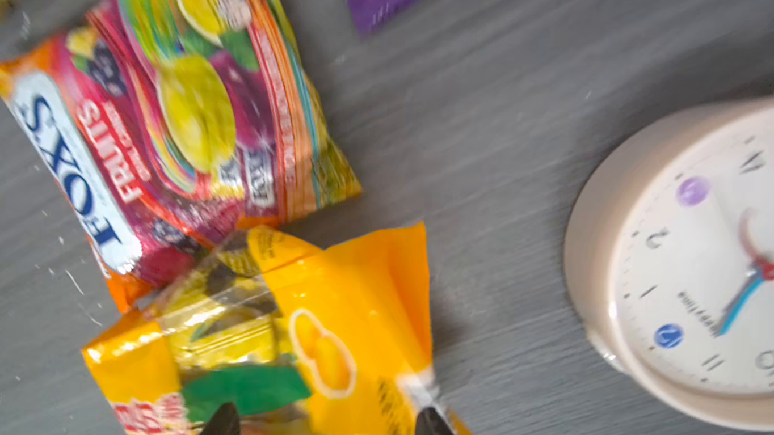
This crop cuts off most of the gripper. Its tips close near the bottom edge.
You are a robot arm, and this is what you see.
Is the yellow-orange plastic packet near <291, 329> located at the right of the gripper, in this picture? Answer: No
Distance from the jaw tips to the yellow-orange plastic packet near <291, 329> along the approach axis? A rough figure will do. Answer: 3 centimetres
